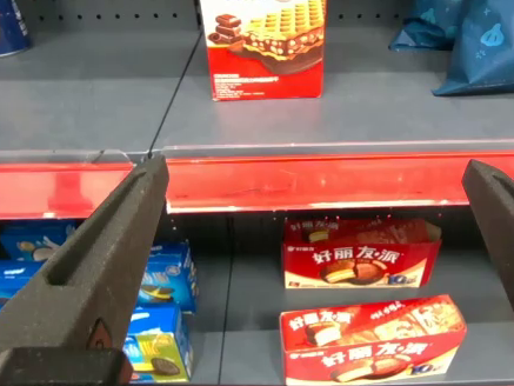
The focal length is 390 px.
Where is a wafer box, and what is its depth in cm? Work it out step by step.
Location: (265, 35)
Edges: (205, 35), (324, 35)
Span in pixels = 324 − 205 = 119 px
Actual span ≈ 10.1 cm
Distance from the camera = focal length × actual span ÷ span in pixels = 390 × 10.1 ÷ 119 = 33.1 cm
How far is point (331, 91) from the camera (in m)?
0.36
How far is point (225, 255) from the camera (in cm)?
73.4
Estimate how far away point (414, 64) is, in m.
0.42
